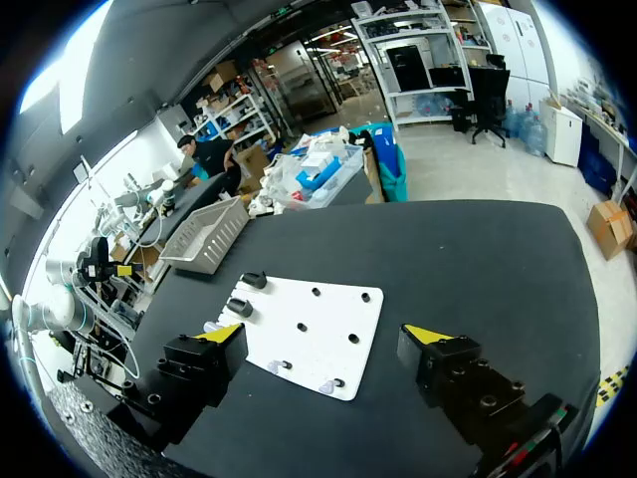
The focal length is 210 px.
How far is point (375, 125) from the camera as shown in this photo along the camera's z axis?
1294mm

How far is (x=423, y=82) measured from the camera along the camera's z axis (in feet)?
5.778

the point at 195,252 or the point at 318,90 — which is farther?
the point at 318,90

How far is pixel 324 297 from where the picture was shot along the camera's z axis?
313 millimetres

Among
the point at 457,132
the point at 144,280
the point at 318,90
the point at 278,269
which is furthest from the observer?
the point at 318,90

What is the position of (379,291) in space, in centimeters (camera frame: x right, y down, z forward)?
(7.9, 5.8, 28.2)

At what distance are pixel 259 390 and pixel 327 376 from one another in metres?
0.116

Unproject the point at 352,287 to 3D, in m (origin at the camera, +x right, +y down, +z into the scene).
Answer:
(0.044, 0.055, 0.304)

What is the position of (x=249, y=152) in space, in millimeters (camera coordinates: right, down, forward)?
(-1016, -1342, 2552)

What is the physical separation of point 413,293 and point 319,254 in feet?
0.616

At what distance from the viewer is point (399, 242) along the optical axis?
0.333 m

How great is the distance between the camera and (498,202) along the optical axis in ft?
0.948

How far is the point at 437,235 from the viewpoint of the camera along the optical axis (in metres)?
0.310

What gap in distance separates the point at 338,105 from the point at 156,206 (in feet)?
15.748

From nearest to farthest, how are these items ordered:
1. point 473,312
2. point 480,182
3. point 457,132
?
point 473,312 → point 480,182 → point 457,132

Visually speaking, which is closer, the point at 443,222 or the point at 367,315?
the point at 367,315

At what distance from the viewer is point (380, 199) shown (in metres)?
1.212

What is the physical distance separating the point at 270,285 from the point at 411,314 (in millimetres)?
250

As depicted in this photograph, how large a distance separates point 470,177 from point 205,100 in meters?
4.329

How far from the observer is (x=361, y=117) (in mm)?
3347

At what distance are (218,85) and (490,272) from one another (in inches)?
165.13

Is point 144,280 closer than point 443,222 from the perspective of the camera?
No

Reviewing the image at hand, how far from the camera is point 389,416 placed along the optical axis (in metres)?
0.174
